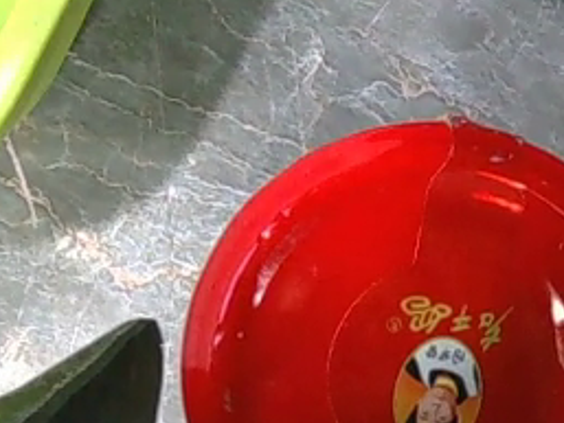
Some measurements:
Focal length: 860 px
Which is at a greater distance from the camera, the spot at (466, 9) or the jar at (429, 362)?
spot at (466, 9)
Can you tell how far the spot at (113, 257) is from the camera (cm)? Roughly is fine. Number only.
25
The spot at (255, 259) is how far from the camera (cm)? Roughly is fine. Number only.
11
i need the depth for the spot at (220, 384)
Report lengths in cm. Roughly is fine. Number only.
11
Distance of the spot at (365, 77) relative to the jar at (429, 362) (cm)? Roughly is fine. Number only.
15
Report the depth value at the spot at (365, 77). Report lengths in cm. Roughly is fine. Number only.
25
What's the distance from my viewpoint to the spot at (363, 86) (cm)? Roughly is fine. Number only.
25
